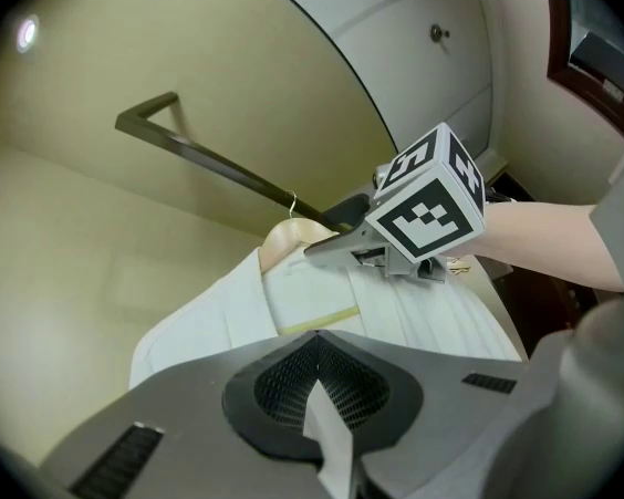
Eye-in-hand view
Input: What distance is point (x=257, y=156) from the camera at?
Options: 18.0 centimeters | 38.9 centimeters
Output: 38.9 centimeters
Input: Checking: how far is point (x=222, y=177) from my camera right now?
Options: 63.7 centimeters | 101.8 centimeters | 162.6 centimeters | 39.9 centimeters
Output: 39.9 centimeters
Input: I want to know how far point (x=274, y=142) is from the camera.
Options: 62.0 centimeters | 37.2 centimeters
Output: 37.2 centimeters
